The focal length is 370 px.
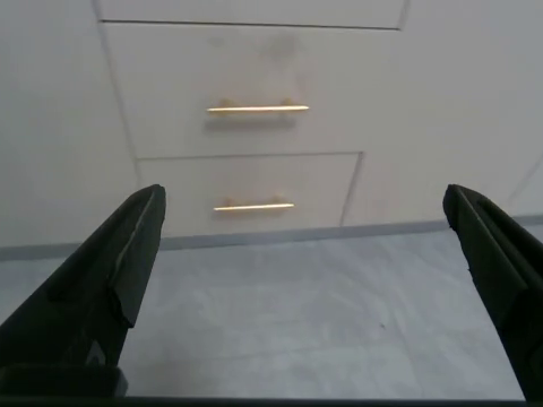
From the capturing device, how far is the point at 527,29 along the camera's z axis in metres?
0.550

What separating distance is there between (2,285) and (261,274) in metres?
0.534

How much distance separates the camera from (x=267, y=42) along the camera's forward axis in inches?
20.20

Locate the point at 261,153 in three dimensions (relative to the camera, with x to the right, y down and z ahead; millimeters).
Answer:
(-17, -91, 671)

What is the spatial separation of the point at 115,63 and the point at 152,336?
0.488 m

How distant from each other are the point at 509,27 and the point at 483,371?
595mm

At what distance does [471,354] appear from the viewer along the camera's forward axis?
69.5 cm

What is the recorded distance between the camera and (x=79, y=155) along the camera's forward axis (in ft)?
2.030

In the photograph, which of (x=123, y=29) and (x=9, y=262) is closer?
(x=123, y=29)

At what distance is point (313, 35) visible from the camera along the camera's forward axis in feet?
1.690

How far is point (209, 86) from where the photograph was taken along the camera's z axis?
0.555 metres

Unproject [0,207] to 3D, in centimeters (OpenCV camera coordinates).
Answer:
(-49.2, 0.7, 67.9)

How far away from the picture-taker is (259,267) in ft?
2.658

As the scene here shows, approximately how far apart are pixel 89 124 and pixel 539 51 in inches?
28.57

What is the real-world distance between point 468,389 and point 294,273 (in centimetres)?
38.7

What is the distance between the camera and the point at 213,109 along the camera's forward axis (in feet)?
1.917

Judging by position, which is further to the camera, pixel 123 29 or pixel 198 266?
pixel 198 266

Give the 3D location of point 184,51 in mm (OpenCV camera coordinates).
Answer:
(-119, -209, 509)

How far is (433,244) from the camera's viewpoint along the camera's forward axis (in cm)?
86.4

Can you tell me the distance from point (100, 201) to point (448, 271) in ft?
2.452
